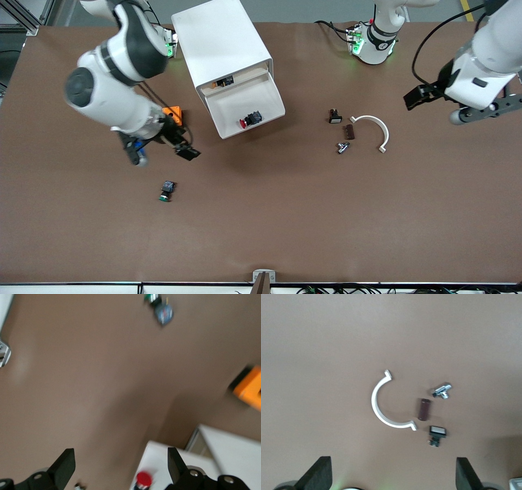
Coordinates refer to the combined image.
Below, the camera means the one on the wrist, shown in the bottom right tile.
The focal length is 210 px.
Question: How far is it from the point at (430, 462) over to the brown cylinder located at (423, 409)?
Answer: 19.4 centimeters

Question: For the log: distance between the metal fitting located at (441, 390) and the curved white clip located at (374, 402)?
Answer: 20.0 centimeters

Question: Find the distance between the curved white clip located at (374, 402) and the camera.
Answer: 63.7 centimeters

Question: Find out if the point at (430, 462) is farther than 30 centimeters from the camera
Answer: yes

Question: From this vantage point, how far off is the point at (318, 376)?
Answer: 65.9 centimeters

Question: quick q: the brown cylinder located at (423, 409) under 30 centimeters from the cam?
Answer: no

